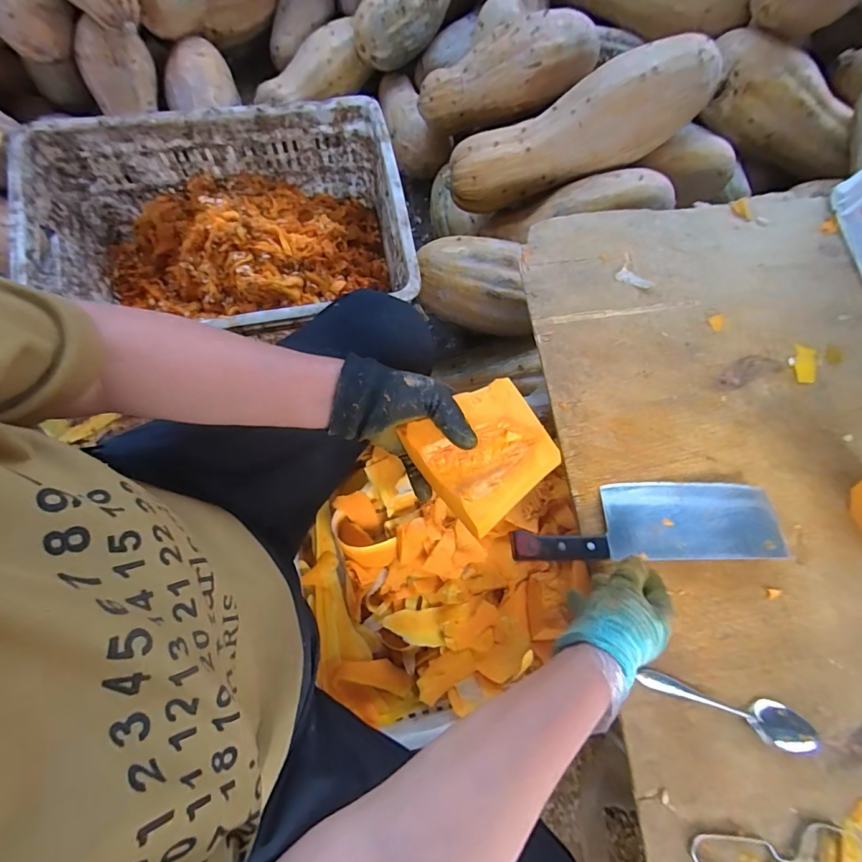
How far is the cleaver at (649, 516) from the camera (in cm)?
48.1
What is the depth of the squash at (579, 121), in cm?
69.4
